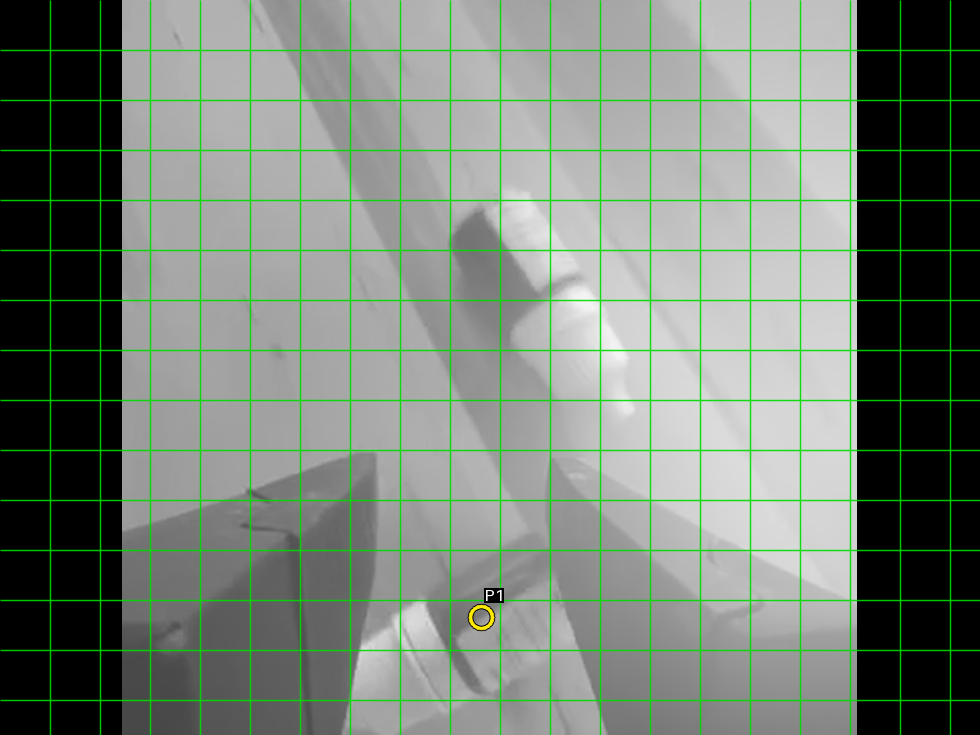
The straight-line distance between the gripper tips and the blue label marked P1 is 0.02 meters.
